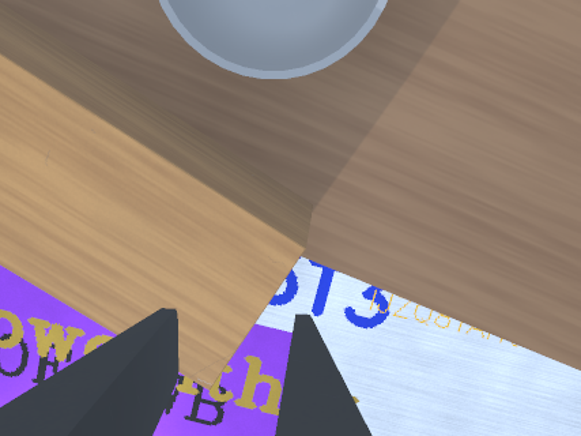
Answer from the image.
<question>For a student exercise: find the displacement, in the gripper frame, from the fingertips to the block. A rough figure will do. Say it as you would aloud.</question>
<answer>forty-four millimetres to the left; twenty-four millimetres up; forty-eight millimetres forward</answer>
<question>For a student exercise: find the displacement, in the gripper frame, from the fingertips to pixel (448, 117). A rough figure will do. Say it as you would aloud.</question>
<answer>seventy millimetres to the right; forty-five millimetres up; one hundred eleven millimetres forward</answer>
<question>How far do the arm's fingertips sit from pixel (233, 299)? A rough figure will do. Say it as you would aloud.</question>
<answer>forty-nine millimetres</answer>
